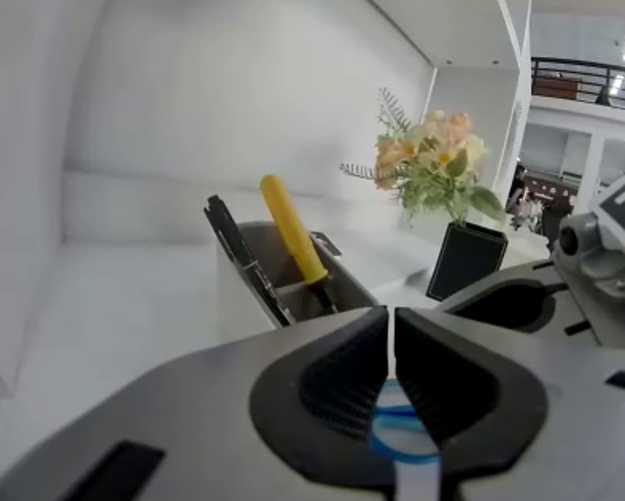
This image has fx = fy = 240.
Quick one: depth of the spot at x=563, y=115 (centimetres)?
I'd say 187.9 cm.
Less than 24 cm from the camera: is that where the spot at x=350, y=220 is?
no
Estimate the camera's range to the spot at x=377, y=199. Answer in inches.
Looks like 22.8 in.
